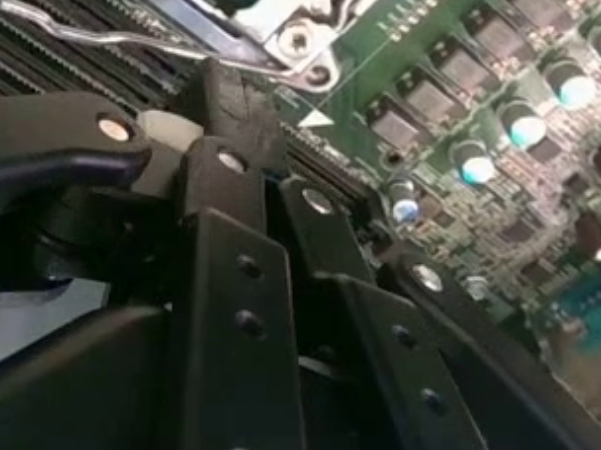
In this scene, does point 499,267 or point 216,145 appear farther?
point 499,267

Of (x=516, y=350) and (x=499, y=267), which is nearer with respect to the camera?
(x=516, y=350)

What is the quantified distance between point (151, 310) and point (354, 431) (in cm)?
2.6

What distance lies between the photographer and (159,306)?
91 mm

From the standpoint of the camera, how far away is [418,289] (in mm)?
119

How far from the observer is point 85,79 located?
181mm

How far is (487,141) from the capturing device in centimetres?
20.6

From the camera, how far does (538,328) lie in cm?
24.7

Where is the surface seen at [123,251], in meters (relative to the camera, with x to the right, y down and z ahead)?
(-0.026, 0.004, 0.113)

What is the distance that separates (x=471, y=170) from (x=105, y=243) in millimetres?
116

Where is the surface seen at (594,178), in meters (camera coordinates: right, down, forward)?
(0.075, -0.013, 0.218)

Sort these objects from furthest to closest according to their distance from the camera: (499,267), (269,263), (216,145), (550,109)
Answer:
(499,267)
(550,109)
(216,145)
(269,263)

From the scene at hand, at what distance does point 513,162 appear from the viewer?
0.696 ft

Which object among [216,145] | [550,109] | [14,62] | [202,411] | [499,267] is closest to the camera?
[202,411]

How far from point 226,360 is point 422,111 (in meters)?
0.126

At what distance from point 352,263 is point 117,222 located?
0.112ft

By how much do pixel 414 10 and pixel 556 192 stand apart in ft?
0.226

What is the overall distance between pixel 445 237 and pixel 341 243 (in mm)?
112

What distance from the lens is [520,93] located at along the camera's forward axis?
19.8 centimetres

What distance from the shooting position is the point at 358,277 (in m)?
0.112

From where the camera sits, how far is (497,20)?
0.177m

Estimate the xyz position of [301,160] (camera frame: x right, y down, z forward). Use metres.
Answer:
(0.000, -0.017, 0.204)
